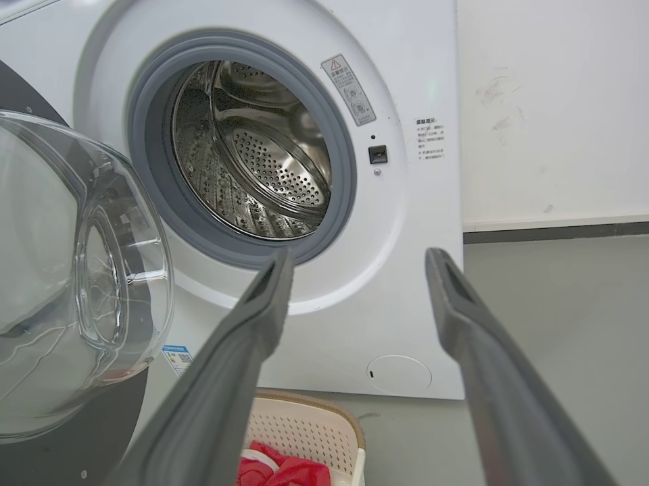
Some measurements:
Prompt: Camera-to-point x=485, y=223 range? Use mm. Just the number.
Response: 998

Prompt: Could you figure out which of point x=584, y=408 and point x=581, y=333 is farther away?
Response: point x=581, y=333

Prompt: point x=577, y=277 or point x=416, y=94 nearer to camera
Response: point x=416, y=94

Prompt: What is the Euclidean distance between point x=597, y=152 and point x=485, y=223? Use mm. Just the number.
Response: 348

Prompt: how about point x=597, y=152, is it farther than 400 mm from the camera
Response: yes

